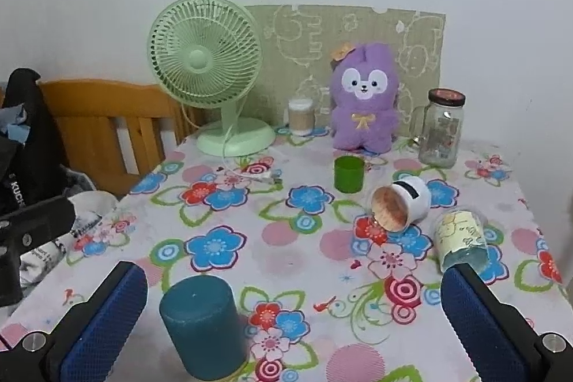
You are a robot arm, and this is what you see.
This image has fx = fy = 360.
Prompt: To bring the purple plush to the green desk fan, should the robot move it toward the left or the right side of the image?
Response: left

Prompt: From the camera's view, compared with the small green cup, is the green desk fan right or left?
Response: left

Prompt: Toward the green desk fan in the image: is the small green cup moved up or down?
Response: up

